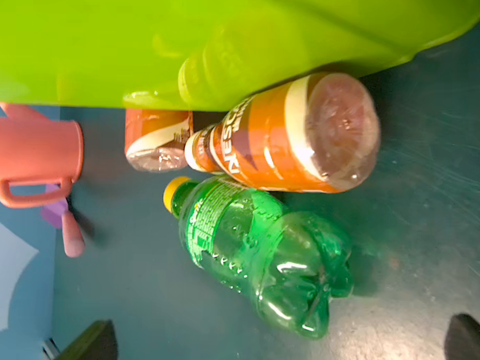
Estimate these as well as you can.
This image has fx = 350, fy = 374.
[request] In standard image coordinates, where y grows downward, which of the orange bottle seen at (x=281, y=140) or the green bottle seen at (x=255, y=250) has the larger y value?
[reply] the green bottle
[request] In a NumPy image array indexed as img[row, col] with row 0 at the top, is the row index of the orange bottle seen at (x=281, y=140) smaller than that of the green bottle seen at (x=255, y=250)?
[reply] yes
